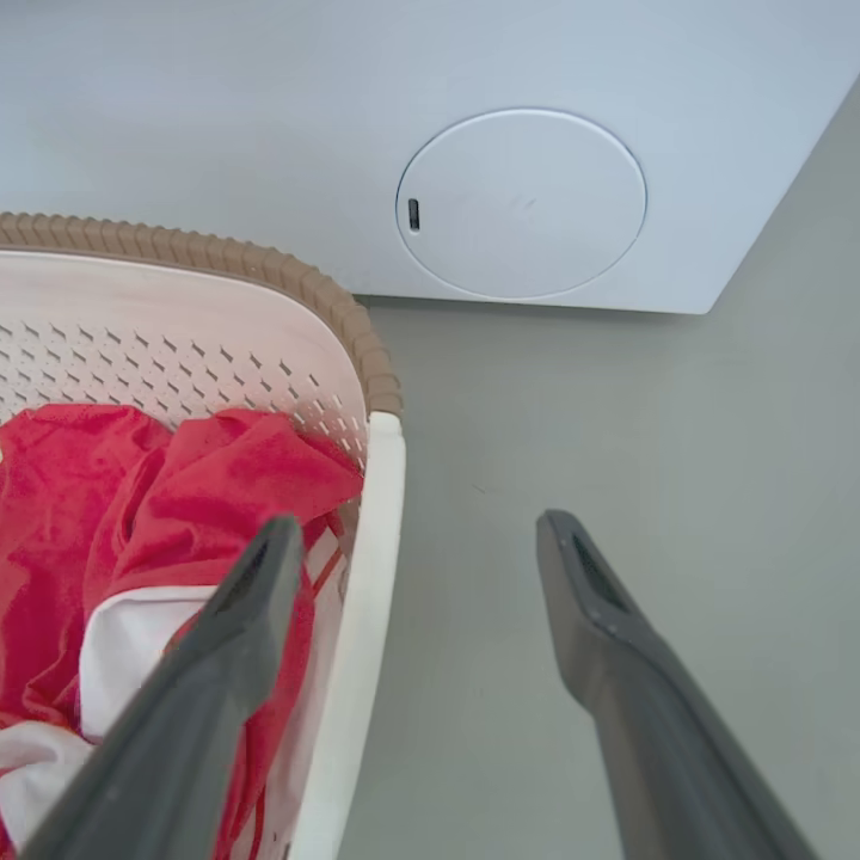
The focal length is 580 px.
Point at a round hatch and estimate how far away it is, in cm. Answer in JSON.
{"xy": [522, 204], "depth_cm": 25.6}
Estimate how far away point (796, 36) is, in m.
0.175
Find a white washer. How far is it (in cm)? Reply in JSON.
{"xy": [122, 96], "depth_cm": 22.8}
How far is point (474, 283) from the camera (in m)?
0.313
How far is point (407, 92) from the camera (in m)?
0.212
